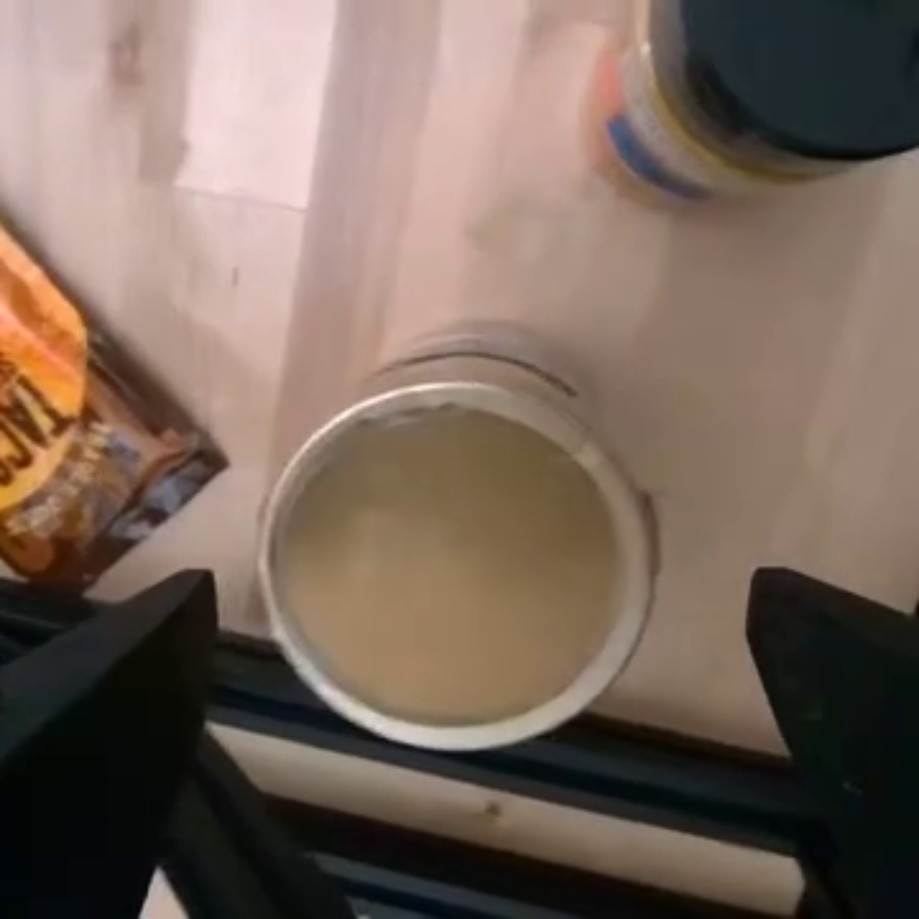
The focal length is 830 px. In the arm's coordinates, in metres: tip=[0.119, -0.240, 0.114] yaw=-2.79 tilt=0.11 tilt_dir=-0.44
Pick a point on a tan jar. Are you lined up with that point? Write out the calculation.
Tan jar: at (455, 562)
Where the gripper would land: (475, 574)
Gap right in the image ~ -0.003 m
Gap up in the image ~ 0.001 m
Image right, in the arm's axes = (cos(yaw), sin(yaw)) = (cos(-2.79), sin(-2.79)) = (-0.939, -0.344)
Image up, in the arm's axes = (-sin(yaw), cos(yaw)) = (0.344, -0.939)
Move = gap right * image right + gap up * image up = -0.003 * (-0.939, -0.344) + 0.001 * (0.344, -0.939) = (0.003, 0.000) m
New position = tip + move = (0.119, -0.240) + (0.003, 0.000) = (0.122, -0.240) m
Length of the move = sqrt(0.003**2 + 0.000**2) = 0.003 m
Lined up (within 0.02 m)? 0.003 < 0.02, so yes
